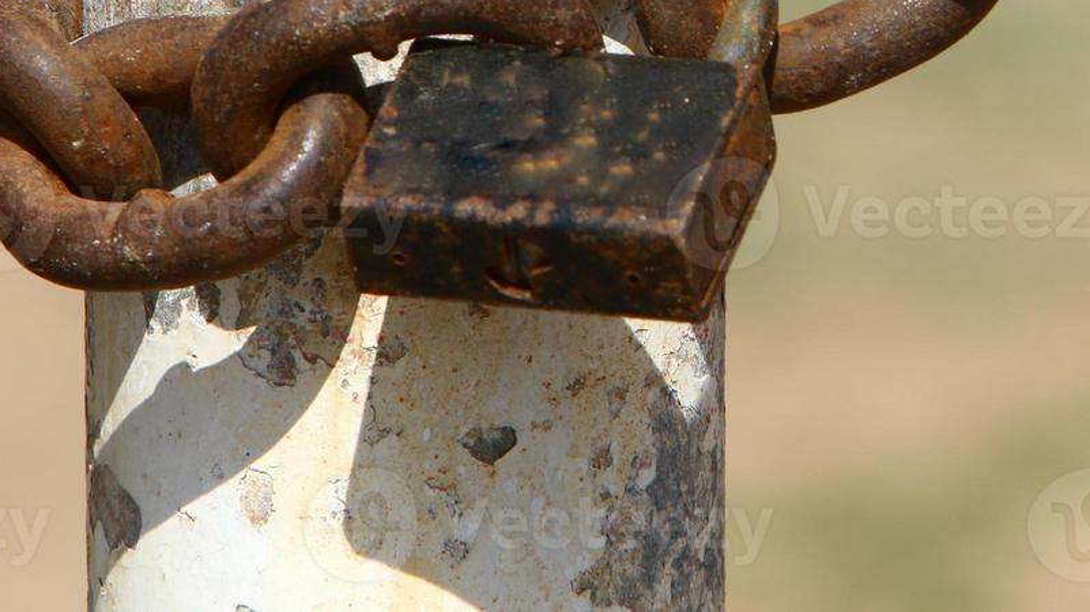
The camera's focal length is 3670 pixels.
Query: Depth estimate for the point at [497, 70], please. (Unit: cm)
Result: About 46cm
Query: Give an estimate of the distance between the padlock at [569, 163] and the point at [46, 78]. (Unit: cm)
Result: About 7cm
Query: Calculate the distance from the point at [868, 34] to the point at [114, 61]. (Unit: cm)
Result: About 10cm
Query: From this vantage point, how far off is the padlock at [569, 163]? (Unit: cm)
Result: About 46cm
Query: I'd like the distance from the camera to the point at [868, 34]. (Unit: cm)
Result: About 48cm
